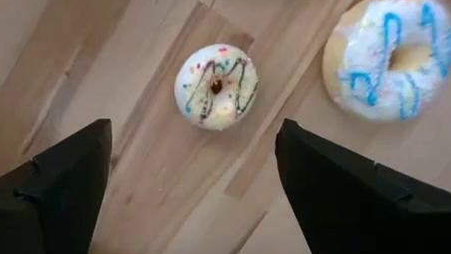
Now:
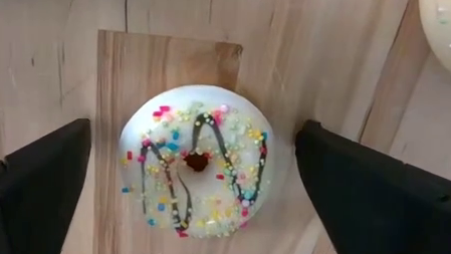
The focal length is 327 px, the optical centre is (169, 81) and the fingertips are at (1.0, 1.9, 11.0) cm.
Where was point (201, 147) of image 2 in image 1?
[232, 75]
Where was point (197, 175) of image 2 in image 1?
[214, 93]
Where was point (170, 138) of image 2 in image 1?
[224, 63]
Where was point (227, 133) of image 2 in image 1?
[247, 71]
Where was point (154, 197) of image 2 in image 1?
[199, 93]
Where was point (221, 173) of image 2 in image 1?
[231, 93]
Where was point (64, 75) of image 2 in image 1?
[168, 16]
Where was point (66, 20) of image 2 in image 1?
out of view
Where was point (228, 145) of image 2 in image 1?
[244, 77]
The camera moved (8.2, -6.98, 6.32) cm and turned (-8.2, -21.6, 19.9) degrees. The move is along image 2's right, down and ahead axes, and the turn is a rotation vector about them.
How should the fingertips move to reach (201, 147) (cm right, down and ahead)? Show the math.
Same point in image 1: (232, 75)
Lens distortion: small
Corrected for the turn = (232, 75) rotated by (8.2, 21.6, -19.9) degrees = (361, -26)
Shift in y = -26 - 147 = -173 px
Pixels from centre = -26 - 81 = -107 px
Depth = (focal length · move down - pixels from centre · move ahead) / shift = (327 · (-6.98) - (-107) · 6.32) / (-173) = (-2282.46 - (-676.24)) / (-173) = -1606.22 / (-173) = 9.3 cm
Right of the camera = (x - centre x) · depth / focal length = (201 - 169) · 9.3 / 327 = 0.9 cm
Down from the camera = (y - centre y) · depth / focal length = (147 - 81) · 9.3 / 327 = 1.9 cm
Offset = (right, down, depth) - fingertips = (0.9, 1.9, 9.3) - (1.0, 1.9, 11.0) = (-0.1, 0.0, -1.7) cm
Is that point where the fingertips would close? yes
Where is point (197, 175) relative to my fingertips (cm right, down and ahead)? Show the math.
Same point in image 1: (214, 93)
Lens distortion: small
Corrected for the turn = (214, 93) rotated by (8.2, 21.6, -19.9) degrees = (345, 3)
Shift in y = 3 - 175 = -172 px
Pixels from centre = 3 - 81 = -78 px
Depth = (focal length · move down - pixels from centre · move ahead) / shift = (327 · (-6.98) - (-78) · 6.32) / (-172) = (-2282.46 - (-492.96)) / (-172) = -1789.5 / (-172) = 10.4 cm
Right of the camera = (x - centre x) · depth / focal length = (197 - 169) · 10.4 / 327 = 0.9 cm
Down from the camera = (y - centre y) · depth / focal length = (175 - 81) · 10.4 / 327 = 3.0 cm
Offset = (right, down, depth) - fingertips = (0.9, 3.0, 10.4) - (1.0, 1.9, 11.0) = (-0.1, 1.1, -0.6) cm
Is that point where the fingertips would close? yes
